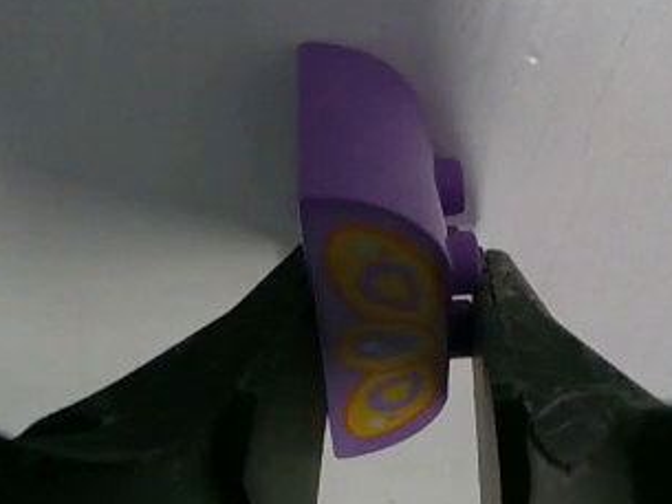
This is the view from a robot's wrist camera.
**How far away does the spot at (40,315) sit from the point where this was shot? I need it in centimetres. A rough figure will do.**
17 cm

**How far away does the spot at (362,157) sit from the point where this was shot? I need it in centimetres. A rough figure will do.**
11 cm

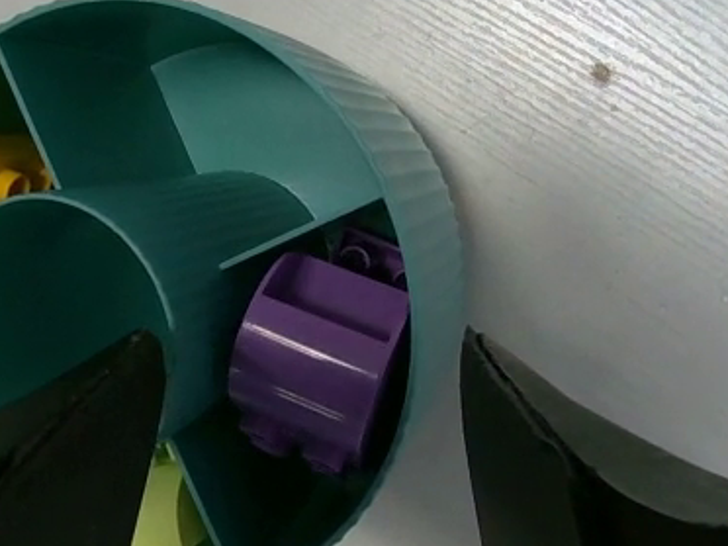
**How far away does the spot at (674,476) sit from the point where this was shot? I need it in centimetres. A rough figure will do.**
8 cm

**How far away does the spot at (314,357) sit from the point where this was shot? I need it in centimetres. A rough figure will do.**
16 cm

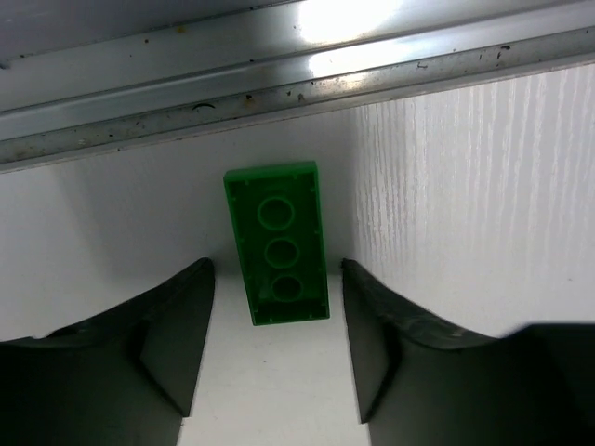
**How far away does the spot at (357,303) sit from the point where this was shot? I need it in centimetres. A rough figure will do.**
12 cm

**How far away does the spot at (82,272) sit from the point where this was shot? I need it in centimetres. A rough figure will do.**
15 cm

